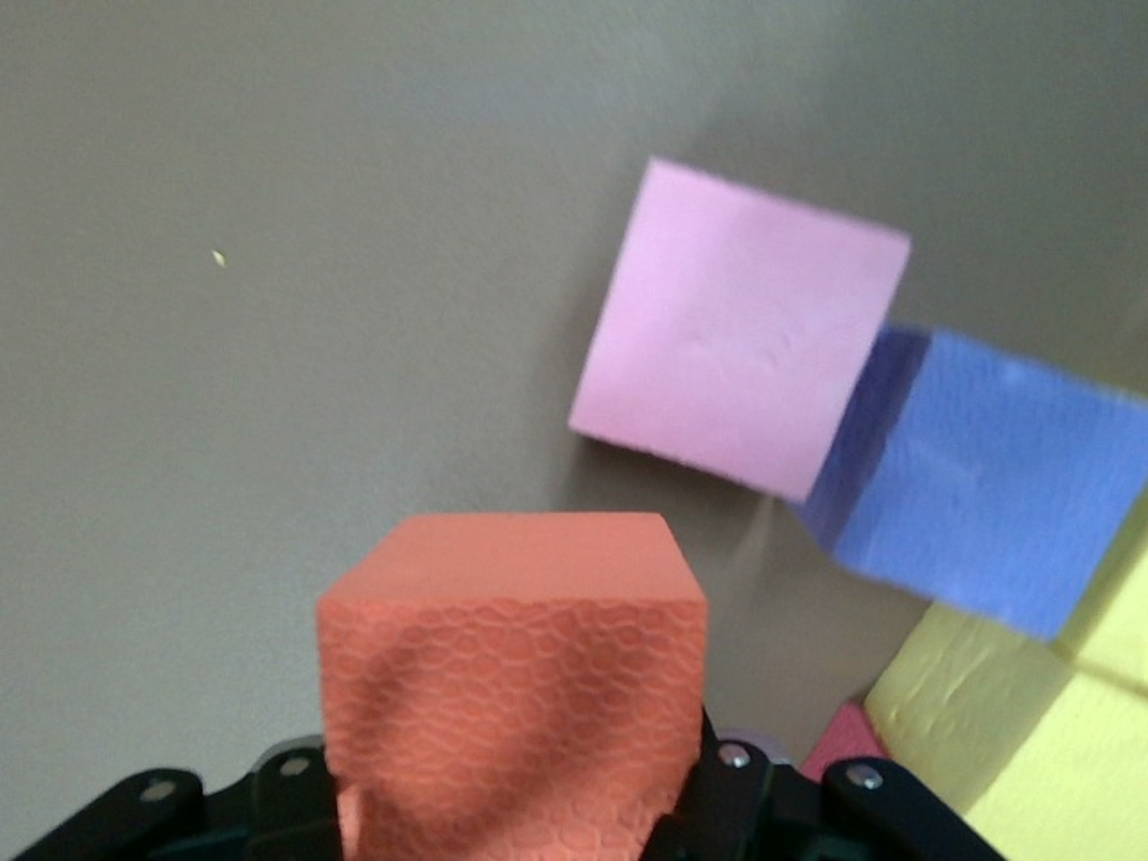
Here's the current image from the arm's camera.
- how wide would u say the pink block at 747,304 is
Measure in millimeters.
= 57
- how far between the orange block at 512,659 and the yellow block at 1030,745
Measure in millimeters.
= 143
- Tell me the distance from the camera to the yellow block at 1030,745. Measure in millimeters.
= 167
